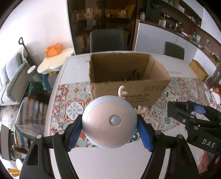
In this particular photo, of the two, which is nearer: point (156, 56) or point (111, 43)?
point (156, 56)

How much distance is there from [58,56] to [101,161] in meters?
1.383

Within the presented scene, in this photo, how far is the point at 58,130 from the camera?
0.253m

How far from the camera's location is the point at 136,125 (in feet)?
0.308

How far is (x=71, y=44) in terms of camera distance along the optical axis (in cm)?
120.6

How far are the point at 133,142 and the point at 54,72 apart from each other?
1281 mm

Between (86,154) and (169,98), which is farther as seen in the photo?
(169,98)

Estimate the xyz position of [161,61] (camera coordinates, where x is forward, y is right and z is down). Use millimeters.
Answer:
(540, 402, -249)

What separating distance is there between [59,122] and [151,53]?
785mm

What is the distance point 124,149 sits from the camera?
227 millimetres

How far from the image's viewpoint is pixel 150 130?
0.075 meters

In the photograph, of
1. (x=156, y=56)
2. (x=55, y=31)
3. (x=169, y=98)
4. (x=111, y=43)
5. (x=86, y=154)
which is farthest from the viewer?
(x=55, y=31)

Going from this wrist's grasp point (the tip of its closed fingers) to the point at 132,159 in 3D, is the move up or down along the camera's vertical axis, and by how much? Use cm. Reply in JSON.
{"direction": "down", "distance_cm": 17.5}

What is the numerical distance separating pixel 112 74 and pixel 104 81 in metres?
0.048

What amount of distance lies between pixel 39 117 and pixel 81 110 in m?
0.255

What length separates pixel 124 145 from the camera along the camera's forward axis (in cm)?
23.5

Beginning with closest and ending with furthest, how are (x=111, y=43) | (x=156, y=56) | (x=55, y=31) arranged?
(x=156, y=56)
(x=111, y=43)
(x=55, y=31)

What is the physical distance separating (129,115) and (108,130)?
2.9 cm

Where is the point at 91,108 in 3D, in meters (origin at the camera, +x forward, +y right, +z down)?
(0.095, -0.020, 0.017)

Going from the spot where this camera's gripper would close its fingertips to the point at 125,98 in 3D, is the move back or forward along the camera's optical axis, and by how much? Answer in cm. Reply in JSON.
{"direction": "forward", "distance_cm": 10.8}

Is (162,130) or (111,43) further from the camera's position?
(111,43)

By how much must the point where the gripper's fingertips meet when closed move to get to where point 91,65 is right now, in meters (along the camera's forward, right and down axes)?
(0.100, -0.053, -0.114)

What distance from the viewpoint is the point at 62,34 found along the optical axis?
1.011m

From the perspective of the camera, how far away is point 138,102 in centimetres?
27.7

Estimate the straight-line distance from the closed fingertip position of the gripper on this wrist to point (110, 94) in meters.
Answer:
0.091

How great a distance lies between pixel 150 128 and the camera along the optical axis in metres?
0.079

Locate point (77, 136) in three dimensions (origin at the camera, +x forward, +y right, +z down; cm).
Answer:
(8.6, -3.8, 5.1)
